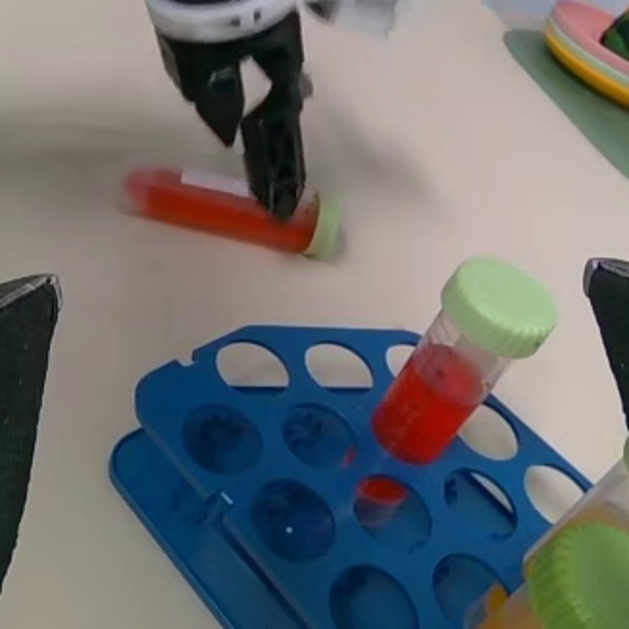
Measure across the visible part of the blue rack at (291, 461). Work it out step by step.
Real size: about 12.1 cm
Opposite edges: (183, 364), (463, 616)
Size in pixels = sqrt((463 - 183)^2 + (616 - 364)^2) = 377 px
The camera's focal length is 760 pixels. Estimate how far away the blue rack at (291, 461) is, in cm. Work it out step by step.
Depth = focal length * real size / size in pixels = 760 * 12.1 / 377 = 24.4 cm
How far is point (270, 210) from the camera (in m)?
0.376
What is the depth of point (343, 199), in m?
0.453
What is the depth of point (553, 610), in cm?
15.7
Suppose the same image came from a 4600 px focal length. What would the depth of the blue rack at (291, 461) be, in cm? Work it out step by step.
Depth = focal length * real size / size in pixels = 4600 * 12.1 / 377 = 147.6 cm
